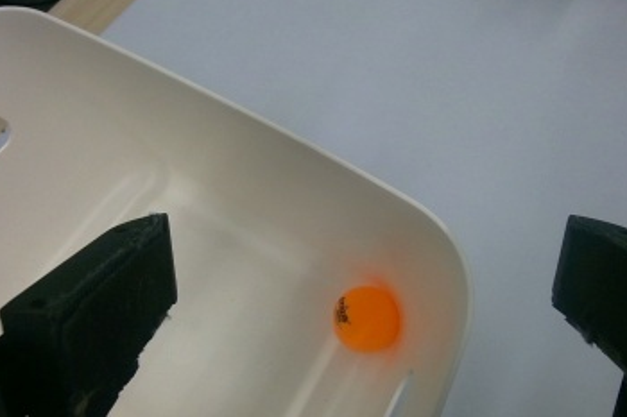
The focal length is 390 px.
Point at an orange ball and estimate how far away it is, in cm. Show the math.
Pixel: (366, 315)
Edges: (334, 319), (398, 319)
Size in pixels = 398 − 334 = 64 px
Actual size ≈ 4.3 cm
Distance = focal length × actual size / size in pixels = 390 × 4.3 / 64 = 26.2 cm
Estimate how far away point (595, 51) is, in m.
0.349
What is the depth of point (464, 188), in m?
0.305
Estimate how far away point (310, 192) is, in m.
0.188
